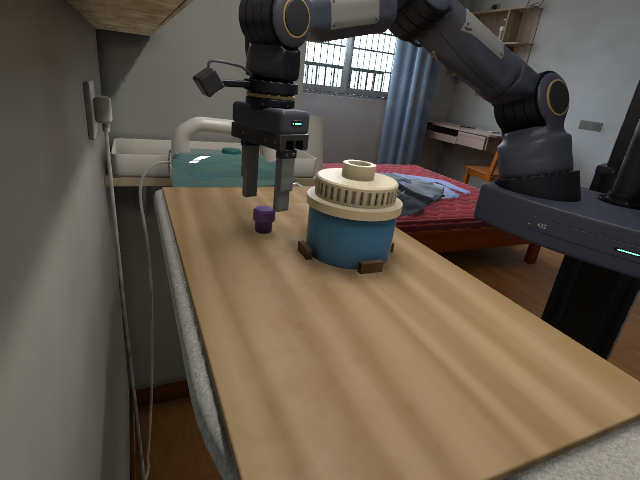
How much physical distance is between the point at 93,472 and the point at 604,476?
47.8 centimetres

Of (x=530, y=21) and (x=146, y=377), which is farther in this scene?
(x=530, y=21)

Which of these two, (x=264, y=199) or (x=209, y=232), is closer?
(x=209, y=232)

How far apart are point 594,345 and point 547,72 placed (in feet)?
2.167

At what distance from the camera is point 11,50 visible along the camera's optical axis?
0.232m

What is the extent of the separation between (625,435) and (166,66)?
1092 mm

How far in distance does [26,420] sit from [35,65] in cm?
24.3

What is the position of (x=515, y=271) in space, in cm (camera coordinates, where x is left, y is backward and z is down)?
(-135.7, -274.5, 21.9)

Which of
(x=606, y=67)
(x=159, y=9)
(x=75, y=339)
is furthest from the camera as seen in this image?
(x=606, y=67)

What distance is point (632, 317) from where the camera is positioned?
2.305m

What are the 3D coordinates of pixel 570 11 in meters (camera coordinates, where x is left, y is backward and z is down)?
(-2.222, -3.509, -2.027)

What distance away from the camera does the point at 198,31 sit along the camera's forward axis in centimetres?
98.8

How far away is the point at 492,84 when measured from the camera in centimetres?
73.9

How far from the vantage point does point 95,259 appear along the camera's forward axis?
59.1cm

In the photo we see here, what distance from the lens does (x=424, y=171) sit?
373.5cm

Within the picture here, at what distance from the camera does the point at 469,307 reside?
1.438 ft

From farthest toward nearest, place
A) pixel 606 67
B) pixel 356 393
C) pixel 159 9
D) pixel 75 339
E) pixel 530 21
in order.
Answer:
1. pixel 530 21
2. pixel 606 67
3. pixel 159 9
4. pixel 75 339
5. pixel 356 393

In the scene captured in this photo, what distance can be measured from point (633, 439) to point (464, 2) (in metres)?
5.162

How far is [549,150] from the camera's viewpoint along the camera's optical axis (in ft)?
2.511

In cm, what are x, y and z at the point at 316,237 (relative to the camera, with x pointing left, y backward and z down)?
(0.4, -50.0, -0.3)

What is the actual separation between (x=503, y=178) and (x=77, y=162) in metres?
0.769

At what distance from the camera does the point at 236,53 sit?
104.3 cm

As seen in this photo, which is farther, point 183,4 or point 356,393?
point 183,4
